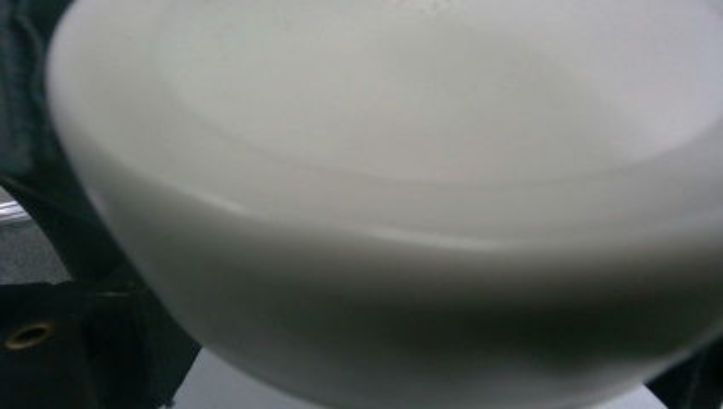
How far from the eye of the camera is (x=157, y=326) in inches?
2.59

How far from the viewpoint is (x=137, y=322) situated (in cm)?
6.1

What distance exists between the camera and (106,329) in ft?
0.20

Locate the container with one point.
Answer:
(384,171)

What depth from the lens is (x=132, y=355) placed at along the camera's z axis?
0.201 feet

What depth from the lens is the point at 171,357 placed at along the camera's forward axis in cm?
6.9

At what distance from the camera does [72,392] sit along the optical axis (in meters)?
0.05

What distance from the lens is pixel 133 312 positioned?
0.199ft

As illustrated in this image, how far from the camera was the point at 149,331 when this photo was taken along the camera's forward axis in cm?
6.3
